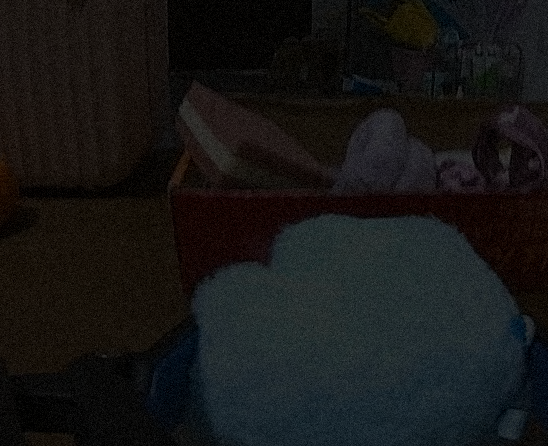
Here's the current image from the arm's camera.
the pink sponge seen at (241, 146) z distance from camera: 12.1 in
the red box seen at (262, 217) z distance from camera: 12.5 in
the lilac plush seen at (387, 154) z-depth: 13.9 in
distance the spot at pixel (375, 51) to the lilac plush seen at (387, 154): 108.8 in
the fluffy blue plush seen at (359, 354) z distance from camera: 4.6 in
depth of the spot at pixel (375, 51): 116.0 in
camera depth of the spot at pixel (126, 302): 13.7 in
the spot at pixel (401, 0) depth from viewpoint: 101.9 in
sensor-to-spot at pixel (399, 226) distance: 5.9 in
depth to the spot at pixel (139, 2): 17.6 in
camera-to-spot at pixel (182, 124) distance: 14.7 in
